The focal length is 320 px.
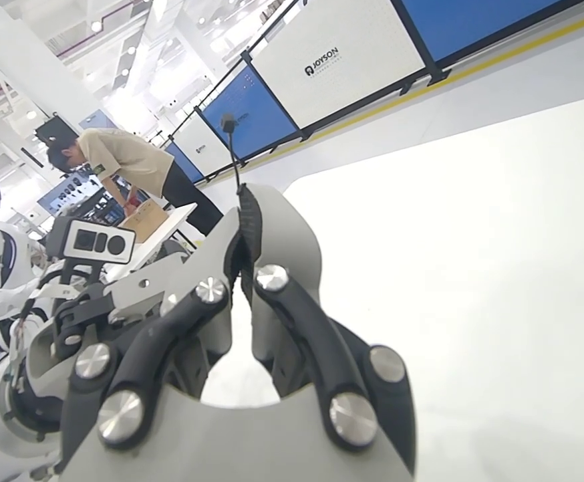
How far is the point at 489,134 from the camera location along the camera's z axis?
41.9 cm

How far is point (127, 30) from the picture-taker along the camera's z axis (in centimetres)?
485.4

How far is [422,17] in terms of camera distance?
1.960m

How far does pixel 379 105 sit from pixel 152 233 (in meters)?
2.040

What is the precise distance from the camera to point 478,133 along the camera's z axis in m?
0.436

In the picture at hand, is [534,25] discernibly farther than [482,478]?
Yes

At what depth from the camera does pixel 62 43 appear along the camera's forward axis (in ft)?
14.461

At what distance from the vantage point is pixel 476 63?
199.6 centimetres

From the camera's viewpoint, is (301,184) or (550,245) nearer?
(550,245)

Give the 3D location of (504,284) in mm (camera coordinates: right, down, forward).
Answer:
(169, 32, 276)

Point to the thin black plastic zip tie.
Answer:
[227, 124]

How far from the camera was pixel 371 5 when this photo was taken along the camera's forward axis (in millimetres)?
2001

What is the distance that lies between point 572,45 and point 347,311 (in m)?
2.018

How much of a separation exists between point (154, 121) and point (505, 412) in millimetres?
6198

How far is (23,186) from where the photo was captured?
4127 millimetres

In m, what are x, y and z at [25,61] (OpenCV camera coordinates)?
(-3.561, -2.404, 3.309)

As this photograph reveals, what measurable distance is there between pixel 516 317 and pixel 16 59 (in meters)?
5.407
